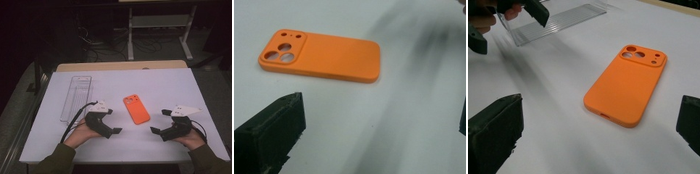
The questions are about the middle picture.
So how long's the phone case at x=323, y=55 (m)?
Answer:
0.150 metres
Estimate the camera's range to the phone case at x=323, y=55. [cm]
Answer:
21.1 centimetres
